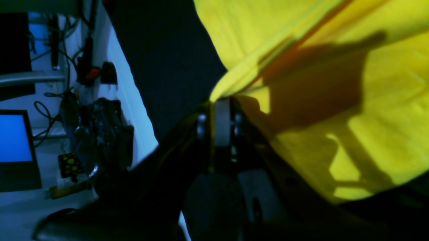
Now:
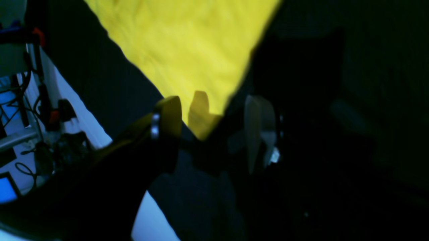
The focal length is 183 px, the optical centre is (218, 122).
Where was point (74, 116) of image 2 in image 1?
[115, 83]
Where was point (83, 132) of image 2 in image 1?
[118, 101]
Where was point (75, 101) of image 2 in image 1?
[123, 70]
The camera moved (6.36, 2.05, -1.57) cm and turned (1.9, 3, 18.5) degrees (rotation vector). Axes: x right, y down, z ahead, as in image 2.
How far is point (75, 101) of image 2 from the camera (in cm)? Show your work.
In image 1: (123, 70)
Lens distortion: small
With the camera's turn undone = (123, 70) rotated by (-1.9, -3, -18.5) degrees = (100, 110)
Parallax in x = 100 - 75 = 25 px
Pixels from centre = 100 - 218 = -118 px
Depth = (focal length × move right - pixels from centre × move ahead) / parallax = (183 × 6.36 - (-118) × (-1.57)) / 25 = (1163.88 - 185.26) / 25 = 978.62 / 25 = 39.1 cm
